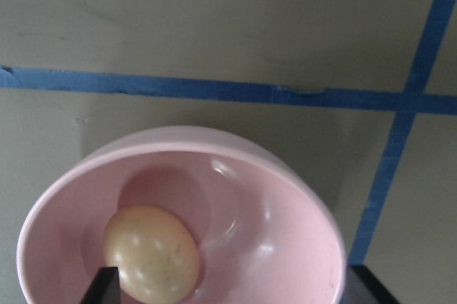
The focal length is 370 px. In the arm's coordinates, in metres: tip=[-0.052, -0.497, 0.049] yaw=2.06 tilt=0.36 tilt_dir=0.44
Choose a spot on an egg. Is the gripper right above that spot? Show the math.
Egg: at (148, 243)
Where the gripper would land: (225, 218)
Error right in the image ≈ -0.038 m
Error up in the image ≈ 0.000 m
Image right, in the arm's axes = (cos(yaw), sin(yaw)) = (cos(2.06), sin(2.06)) = (-0.470, 0.883)
Image up, in the arm's axes = (-sin(yaw), cos(yaw)) = (-0.883, -0.470)
Move = error right × image right + error up × image up = -0.038 × (-0.470, 0.883) + 0.000 × (-0.883, -0.470) = (0.018, -0.034) m
Target = tip + move = (-0.052, -0.497) + (0.018, -0.034) = (-0.034, -0.531) m
Distance to move = √(0.018² + (-0.034)²) = 0.038 m
Lined up (within 0.02 m)? 0.038 ≥ 0.02, so no
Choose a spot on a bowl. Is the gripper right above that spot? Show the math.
Bowl: at (264, 231)
Where the gripper would land: (225, 218)
Error right in the image ≈ 0.019 m
Error up in the image ≈ -0.002 m
Image right, in the arm's axes = (cos(yaw), sin(yaw)) = (cos(2.06), sin(2.06)) = (-0.470, 0.883)
Image up, in the arm's axes = (-sin(yaw), cos(yaw)) = (-0.883, -0.470)
Move = error right × image right + error up × image up = 0.019 × (-0.470, 0.883) + (-0.002) × (-0.883, -0.470) = (-0.007, 0.018) m
Target = tip + move = (-0.052, -0.497) + (-0.007, 0.018) = (-0.059, -0.479) m
Distance to move = √((-0.007)² + 0.018²) = 0.019 m
Lined up (within 0.02 m)? 0.019 < 0.02, so yes
